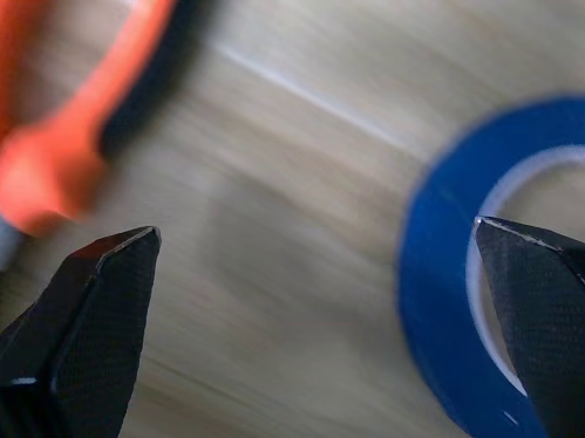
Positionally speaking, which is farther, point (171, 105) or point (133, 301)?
point (171, 105)

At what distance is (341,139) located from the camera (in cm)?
14.0

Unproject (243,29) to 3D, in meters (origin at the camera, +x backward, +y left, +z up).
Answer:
(-0.135, 0.015, 0.057)

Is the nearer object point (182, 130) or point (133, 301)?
point (133, 301)

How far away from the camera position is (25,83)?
0.384 ft

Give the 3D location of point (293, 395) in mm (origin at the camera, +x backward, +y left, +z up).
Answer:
(-130, 0, -49)

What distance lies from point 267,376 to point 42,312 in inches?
3.05

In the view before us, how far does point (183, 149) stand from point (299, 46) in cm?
4.8

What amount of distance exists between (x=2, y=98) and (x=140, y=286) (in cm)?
6.6

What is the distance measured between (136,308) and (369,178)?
0.081m

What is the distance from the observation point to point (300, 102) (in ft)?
0.452

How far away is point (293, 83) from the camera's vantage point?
0.452ft

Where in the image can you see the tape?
[437, 291]

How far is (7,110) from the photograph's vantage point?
11.3cm

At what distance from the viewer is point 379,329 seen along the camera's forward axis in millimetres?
136

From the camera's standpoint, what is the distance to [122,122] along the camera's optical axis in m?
0.115

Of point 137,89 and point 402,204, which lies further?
point 402,204

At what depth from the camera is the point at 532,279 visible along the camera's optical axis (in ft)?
0.279
